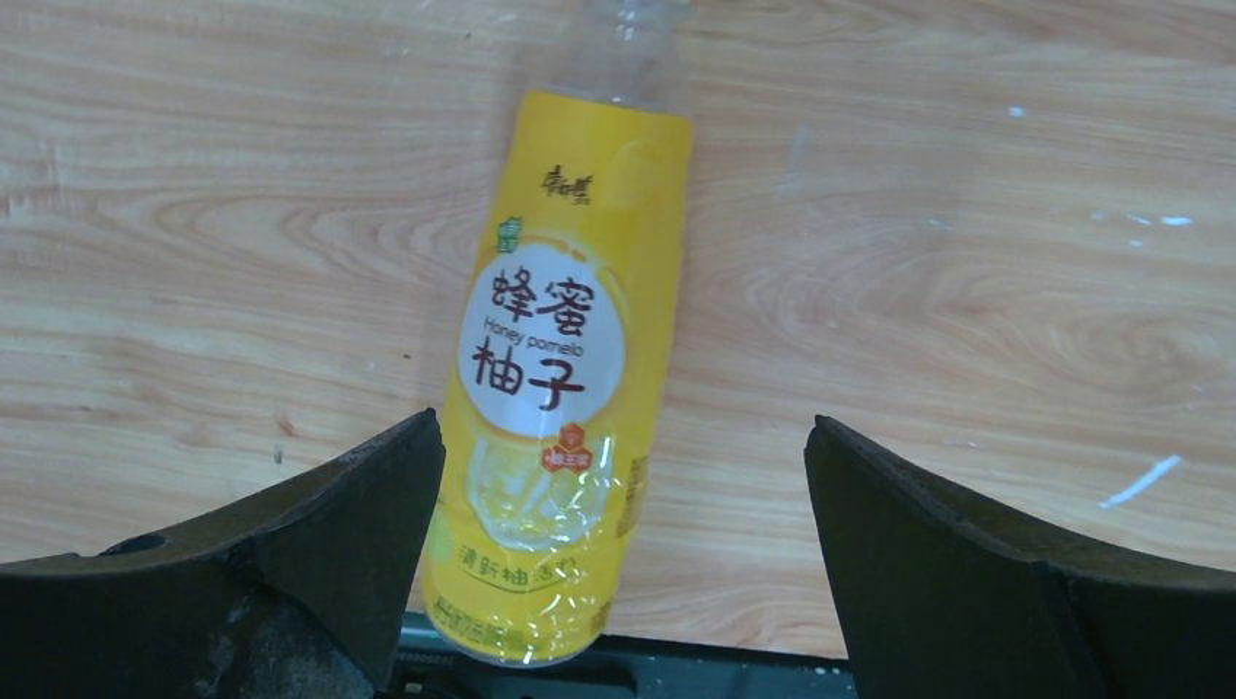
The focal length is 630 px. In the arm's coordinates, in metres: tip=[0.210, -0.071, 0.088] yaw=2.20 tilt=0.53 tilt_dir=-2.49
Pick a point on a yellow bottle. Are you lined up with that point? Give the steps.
Yellow bottle: at (556, 385)
Where the gripper would land: (625, 384)
Error right in the picture ~ -0.019 m
Error up in the picture ~ 0.001 m
Picture right, in the arm's axes = (cos(yaw), sin(yaw)) = (cos(2.20), sin(2.20)) = (-0.589, 0.808)
Picture up, in the arm's axes = (-sin(yaw), cos(yaw)) = (-0.808, -0.589)
Move = error right * picture right + error up * picture up = -0.019 * (-0.589, 0.808) + 0.001 * (-0.808, -0.589) = (0.010, -0.016) m
Goal = tip + move = (0.210, -0.071) + (0.010, -0.016) = (0.220, -0.087) m
Length of the move = sqrt(0.010**2 + (-0.016)**2) = 0.019 m
Lined up (within 0.02 m)? 0.019 < 0.02, so yes
